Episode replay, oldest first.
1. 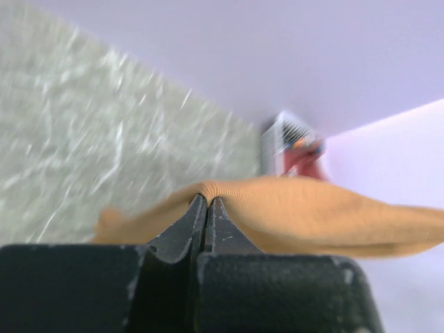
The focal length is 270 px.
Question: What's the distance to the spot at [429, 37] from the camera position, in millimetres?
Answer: 546 millimetres

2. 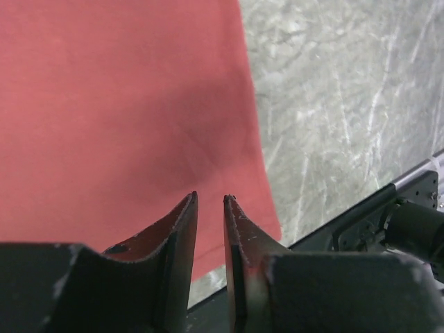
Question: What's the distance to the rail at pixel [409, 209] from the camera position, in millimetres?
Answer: 326 millimetres

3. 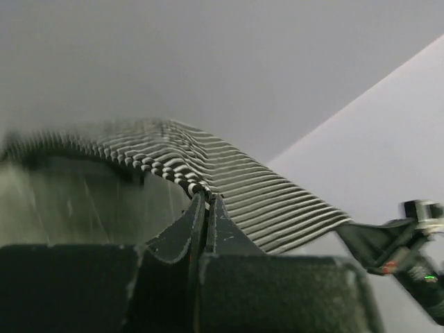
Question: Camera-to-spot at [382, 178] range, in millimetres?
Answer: 745 millimetres

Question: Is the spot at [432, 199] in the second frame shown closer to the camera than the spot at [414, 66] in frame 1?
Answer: yes

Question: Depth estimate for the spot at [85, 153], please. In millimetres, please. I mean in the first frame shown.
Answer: 488 millimetres

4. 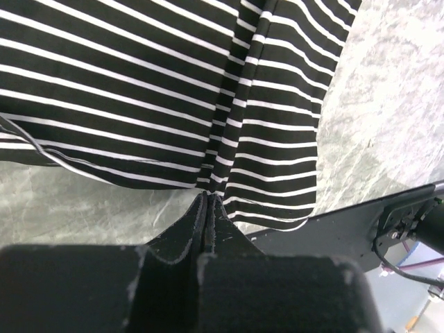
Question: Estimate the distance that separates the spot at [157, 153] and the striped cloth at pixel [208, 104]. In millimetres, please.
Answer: 41 millimetres

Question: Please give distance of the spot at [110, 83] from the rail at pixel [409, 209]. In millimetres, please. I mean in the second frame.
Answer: 352 millimetres

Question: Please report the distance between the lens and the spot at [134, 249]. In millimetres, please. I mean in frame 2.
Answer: 74 millimetres

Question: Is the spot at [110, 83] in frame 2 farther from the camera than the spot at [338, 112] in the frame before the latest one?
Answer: no

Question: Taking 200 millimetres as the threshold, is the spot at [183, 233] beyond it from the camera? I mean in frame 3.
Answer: no

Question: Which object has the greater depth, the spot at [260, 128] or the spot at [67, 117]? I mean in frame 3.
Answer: the spot at [260, 128]

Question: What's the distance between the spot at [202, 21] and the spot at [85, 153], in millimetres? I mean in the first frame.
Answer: 334 millimetres

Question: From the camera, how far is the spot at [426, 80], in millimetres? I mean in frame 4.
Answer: 265 millimetres

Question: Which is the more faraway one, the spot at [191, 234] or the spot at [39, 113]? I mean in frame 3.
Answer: the spot at [39, 113]

